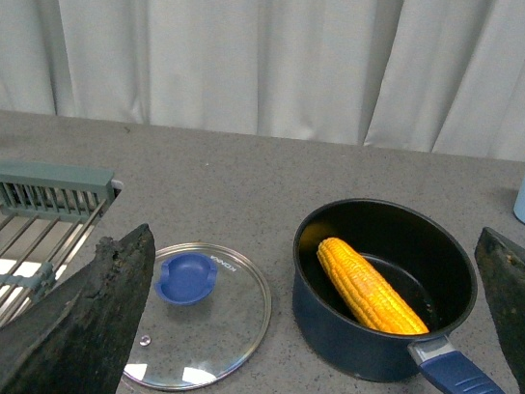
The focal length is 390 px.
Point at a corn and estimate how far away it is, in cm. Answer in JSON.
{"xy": [374, 302], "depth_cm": 34.5}
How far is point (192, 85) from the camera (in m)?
0.669
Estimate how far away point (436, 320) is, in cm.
39.0
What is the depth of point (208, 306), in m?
0.401
